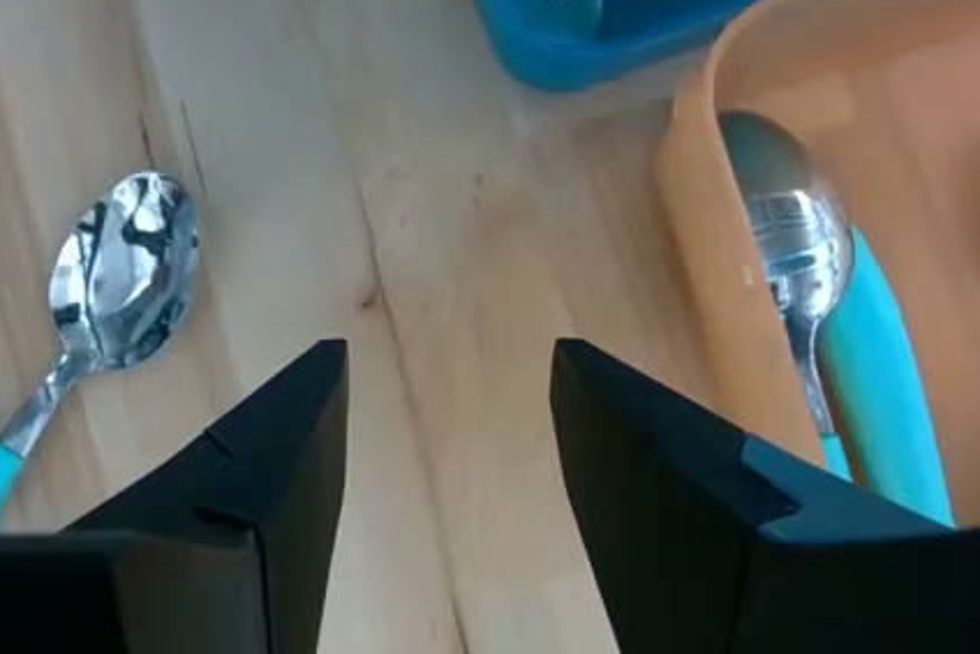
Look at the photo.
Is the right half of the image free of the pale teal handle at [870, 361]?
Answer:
no
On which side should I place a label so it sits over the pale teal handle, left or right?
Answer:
right
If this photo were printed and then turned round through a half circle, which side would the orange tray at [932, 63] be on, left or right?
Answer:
left
